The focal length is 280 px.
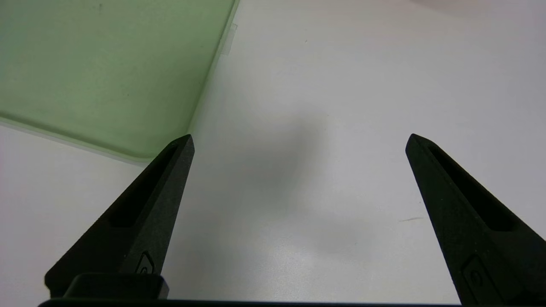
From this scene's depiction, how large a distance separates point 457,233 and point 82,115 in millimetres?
252

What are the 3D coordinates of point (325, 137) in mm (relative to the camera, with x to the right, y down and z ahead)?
(44, -16, 240)

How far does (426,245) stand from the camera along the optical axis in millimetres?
236

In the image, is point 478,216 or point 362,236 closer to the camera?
point 478,216

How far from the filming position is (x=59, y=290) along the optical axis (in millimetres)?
57

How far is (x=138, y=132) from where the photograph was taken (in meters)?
0.219

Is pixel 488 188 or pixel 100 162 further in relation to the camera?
pixel 488 188

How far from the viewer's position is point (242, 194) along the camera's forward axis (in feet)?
0.735

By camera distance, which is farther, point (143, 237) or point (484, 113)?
point (484, 113)

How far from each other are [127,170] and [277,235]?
0.129m

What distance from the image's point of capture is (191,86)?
231 millimetres

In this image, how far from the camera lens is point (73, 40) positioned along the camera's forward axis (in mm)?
224

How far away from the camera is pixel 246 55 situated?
0.243 m

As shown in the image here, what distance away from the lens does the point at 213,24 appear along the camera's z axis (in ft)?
0.792

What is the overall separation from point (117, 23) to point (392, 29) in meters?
0.249

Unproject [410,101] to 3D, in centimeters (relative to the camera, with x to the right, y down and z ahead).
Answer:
(12.6, -5.1, 25.7)

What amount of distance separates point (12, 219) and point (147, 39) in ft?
0.560
